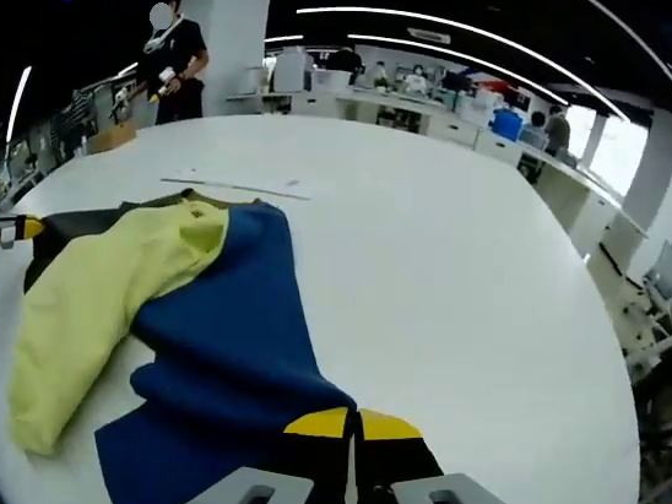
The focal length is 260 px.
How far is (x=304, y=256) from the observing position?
0.232 meters

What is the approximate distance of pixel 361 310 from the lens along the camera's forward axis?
0.188m

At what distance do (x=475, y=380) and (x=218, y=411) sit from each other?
0.163 m

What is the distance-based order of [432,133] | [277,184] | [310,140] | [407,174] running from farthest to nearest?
[432,133], [310,140], [407,174], [277,184]

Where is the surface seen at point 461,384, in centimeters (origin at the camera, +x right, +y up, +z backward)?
(8.5, -8.7, -14.3)

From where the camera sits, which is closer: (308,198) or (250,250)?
(250,250)

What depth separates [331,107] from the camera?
195.2 centimetres

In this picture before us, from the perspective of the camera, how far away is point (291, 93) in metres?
1.915

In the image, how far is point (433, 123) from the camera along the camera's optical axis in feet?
5.775

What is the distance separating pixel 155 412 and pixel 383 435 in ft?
0.412

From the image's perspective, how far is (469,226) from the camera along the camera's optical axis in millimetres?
310

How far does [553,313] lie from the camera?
19.9 cm

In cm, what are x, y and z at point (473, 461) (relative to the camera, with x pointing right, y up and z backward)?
(8.2, -12.1, -10.0)

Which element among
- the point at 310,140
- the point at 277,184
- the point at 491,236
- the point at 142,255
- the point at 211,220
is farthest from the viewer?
the point at 310,140

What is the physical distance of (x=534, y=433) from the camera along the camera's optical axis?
10.7 cm

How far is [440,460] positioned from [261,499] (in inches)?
4.47

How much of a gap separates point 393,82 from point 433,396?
5526mm

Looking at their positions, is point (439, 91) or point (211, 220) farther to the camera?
point (439, 91)

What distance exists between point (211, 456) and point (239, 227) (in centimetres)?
17.3

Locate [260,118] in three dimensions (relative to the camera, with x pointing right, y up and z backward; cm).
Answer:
(-26.5, 47.6, -80.2)

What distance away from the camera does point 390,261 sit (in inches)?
9.28

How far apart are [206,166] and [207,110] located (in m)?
2.290
